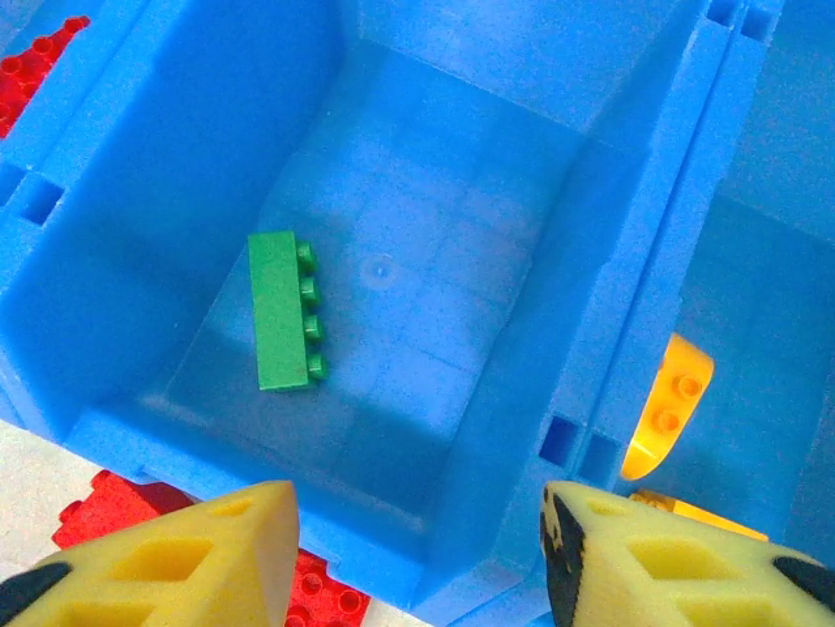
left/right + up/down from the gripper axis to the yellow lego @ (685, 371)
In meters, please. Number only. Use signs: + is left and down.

-0.105, +0.035

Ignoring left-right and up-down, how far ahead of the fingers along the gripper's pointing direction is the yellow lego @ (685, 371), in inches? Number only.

4.0

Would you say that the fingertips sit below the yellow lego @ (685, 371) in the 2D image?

yes

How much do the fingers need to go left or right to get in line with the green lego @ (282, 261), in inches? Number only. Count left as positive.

+2.1

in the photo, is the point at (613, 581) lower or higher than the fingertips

lower

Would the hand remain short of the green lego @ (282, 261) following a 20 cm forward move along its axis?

no

